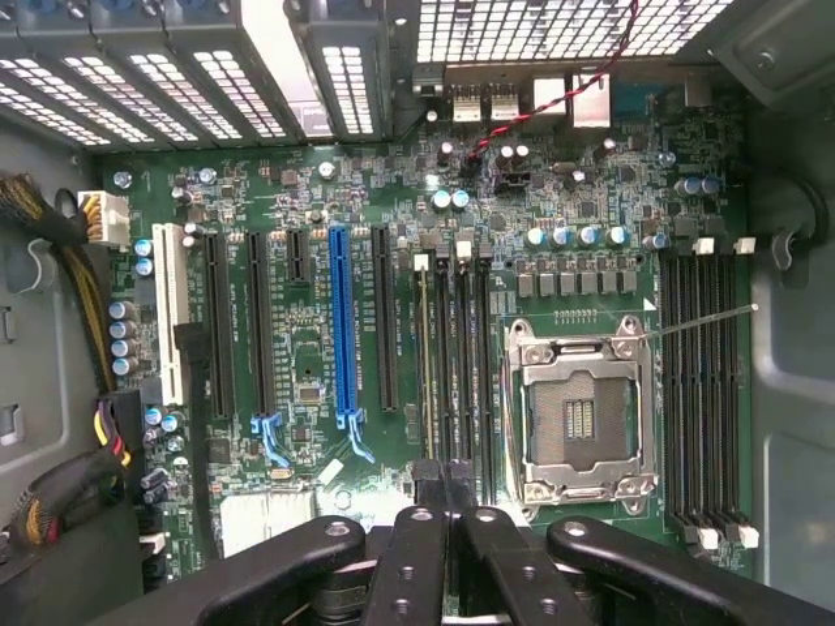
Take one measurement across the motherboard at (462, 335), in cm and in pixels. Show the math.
Real span ≈ 31.6 cm
Opposite edges: (114, 343), (748, 329)
Span in the image = √((748 - 114)² + (343 - 329)²) = 634 px
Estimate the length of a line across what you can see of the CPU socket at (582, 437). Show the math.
Real span ≈ 8.3 cm
Opposite edges: (578, 336), (585, 501)
Span in the image = √((585 - 578)² + (501 - 336)²) = 165 px
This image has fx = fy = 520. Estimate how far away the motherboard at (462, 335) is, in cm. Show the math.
Depth = focal length × real span / span in the image = 520 × 31.6 / 634 = 25.9 cm
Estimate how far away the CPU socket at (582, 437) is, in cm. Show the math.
Depth = focal length × real span / span in the image = 520 × 8.3 / 165 = 26.2 cm
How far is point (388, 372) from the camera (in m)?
0.255
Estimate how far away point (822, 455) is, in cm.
22.4
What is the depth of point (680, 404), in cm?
26.1
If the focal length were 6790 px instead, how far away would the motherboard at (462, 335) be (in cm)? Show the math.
Depth = focal length × real span / span in the image = 6790 × 31.6 / 634 = 338.4 cm
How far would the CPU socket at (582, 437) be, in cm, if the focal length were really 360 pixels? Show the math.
Depth = focal length × real span / span in the image = 360 × 8.3 / 165 = 18.1 cm
